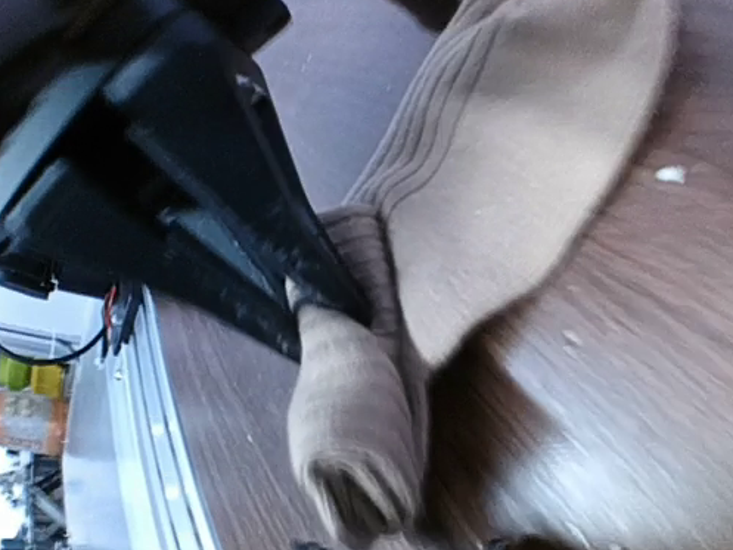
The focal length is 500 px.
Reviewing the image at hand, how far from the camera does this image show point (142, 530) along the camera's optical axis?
275 mm

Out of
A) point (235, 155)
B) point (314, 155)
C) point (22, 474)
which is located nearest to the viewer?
point (235, 155)

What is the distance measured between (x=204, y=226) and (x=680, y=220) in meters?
0.114

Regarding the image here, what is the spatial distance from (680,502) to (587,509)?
1.8cm

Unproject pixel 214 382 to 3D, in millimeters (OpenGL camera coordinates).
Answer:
(-71, -50, -223)

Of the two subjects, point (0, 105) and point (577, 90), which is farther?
point (577, 90)

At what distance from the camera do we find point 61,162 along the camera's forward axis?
0.080 metres

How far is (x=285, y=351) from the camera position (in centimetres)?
11.6

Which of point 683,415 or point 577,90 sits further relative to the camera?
point 577,90

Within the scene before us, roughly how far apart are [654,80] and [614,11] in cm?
2.1

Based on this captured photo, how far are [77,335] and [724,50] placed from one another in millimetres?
803

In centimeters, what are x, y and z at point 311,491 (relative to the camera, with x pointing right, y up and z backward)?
(-1.1, -4.0, -8.7)

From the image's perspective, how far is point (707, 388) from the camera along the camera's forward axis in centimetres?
6.6

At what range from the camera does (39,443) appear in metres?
0.712

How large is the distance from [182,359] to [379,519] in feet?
0.684

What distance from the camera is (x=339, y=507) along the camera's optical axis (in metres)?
0.088

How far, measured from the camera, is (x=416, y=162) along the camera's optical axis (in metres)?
0.130

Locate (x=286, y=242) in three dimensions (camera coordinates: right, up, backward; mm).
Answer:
(-16, 7, -101)

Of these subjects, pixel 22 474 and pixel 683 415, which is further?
pixel 22 474

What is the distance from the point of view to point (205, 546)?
0.200m

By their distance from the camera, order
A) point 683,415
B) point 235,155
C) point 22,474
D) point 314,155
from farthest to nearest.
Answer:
point 22,474
point 314,155
point 235,155
point 683,415

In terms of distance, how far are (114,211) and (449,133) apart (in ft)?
0.267

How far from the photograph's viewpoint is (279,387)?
17.3cm
